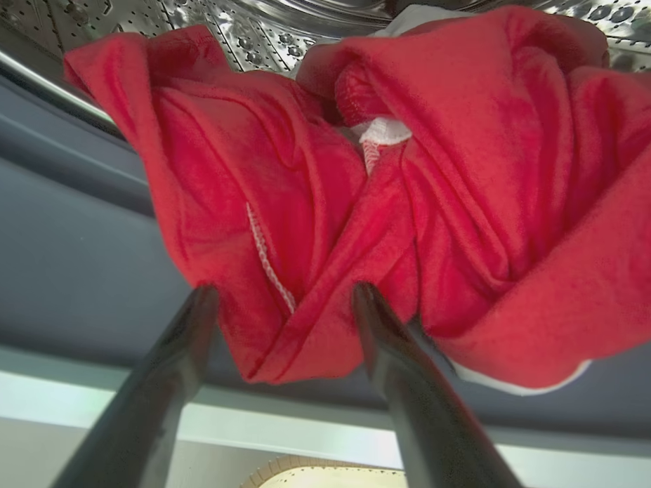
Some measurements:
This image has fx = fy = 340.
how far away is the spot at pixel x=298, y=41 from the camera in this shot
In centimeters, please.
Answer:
around 34.3 centimeters
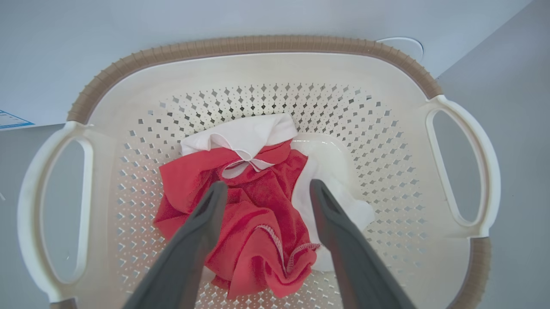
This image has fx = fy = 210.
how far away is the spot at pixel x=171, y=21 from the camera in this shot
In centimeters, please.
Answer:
around 15.5 centimeters
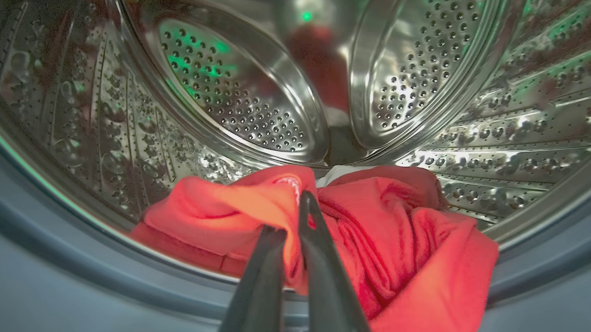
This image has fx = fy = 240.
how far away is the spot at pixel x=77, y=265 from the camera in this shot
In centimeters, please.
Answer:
around 14.2 centimeters
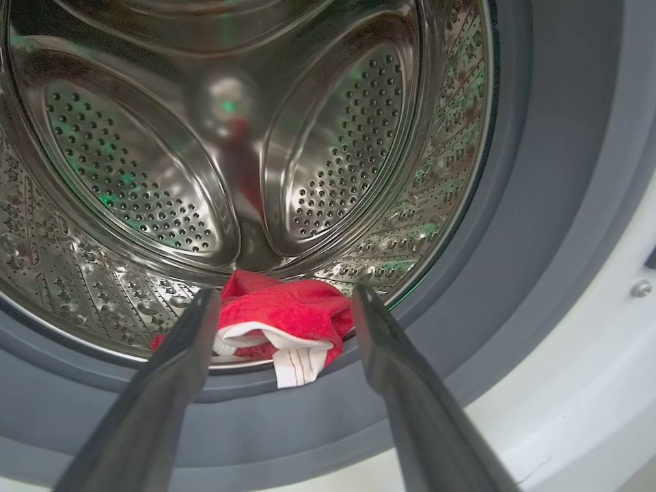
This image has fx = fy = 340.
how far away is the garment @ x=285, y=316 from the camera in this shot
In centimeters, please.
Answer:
around 18.0 centimeters
